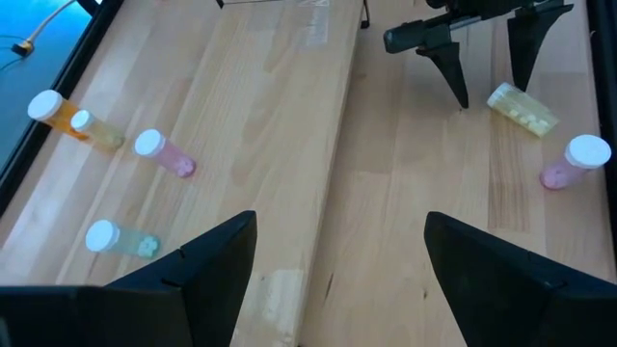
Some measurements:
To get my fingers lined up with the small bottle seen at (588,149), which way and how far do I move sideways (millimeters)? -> Approximately 203 millimeters to the right.
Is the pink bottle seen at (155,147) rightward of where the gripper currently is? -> No.
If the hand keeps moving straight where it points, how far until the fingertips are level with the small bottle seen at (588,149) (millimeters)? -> 135 millimeters from the fingertips.
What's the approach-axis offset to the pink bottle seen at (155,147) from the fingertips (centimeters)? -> The pink bottle seen at (155,147): 17.8 centimeters.
